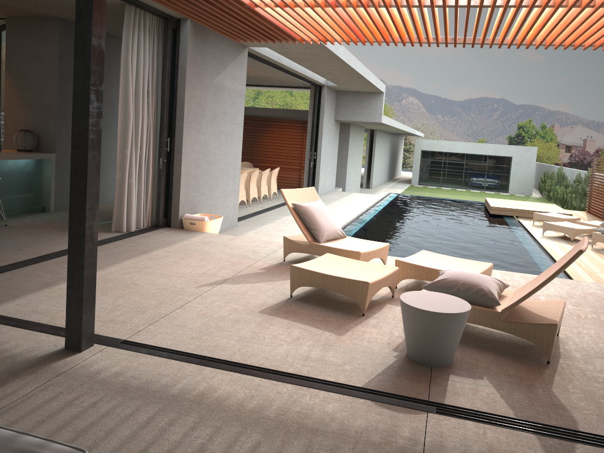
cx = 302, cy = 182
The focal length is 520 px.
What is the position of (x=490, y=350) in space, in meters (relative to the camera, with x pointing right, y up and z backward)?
(1.37, -1.22, -3.78)

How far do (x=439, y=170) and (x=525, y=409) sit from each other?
29.2 metres

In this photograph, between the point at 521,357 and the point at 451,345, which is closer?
the point at 451,345

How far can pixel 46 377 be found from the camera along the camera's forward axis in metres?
2.89

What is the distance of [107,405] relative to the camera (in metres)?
2.65

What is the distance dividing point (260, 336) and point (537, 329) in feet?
6.38

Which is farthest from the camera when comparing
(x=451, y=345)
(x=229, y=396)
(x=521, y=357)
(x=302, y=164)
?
(x=302, y=164)

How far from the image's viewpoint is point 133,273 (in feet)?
16.7

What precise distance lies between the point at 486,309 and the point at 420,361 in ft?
2.33

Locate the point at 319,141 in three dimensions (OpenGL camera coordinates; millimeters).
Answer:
(529, 1202, -15319)

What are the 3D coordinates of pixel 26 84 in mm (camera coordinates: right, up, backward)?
(-4263, 1520, -8076)

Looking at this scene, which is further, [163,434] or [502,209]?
[502,209]

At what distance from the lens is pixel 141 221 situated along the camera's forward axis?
23.6 ft

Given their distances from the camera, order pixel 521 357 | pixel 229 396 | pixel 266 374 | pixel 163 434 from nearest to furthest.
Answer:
pixel 163 434 → pixel 229 396 → pixel 266 374 → pixel 521 357

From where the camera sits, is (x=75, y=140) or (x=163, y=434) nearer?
(x=163, y=434)

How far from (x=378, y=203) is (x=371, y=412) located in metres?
12.4

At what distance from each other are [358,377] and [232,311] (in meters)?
1.37

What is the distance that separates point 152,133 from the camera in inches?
287

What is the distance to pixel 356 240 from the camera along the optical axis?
611cm

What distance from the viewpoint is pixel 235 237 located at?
7179 mm

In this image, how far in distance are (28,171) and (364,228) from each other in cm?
609

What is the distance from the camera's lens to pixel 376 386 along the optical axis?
310 cm

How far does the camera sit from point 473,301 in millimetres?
3932
